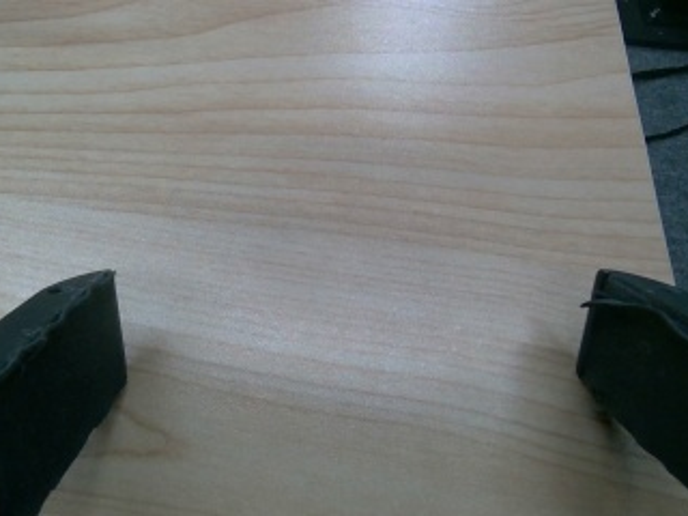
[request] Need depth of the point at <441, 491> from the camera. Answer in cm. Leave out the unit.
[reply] 8.8
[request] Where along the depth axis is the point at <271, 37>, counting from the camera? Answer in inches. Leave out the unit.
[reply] 5.5
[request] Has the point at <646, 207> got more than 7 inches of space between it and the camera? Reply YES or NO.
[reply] NO
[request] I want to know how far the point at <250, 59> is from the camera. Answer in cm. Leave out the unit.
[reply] 13.5
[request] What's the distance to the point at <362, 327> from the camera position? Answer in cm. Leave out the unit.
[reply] 10.1
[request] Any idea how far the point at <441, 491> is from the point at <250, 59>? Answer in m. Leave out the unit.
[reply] 0.121
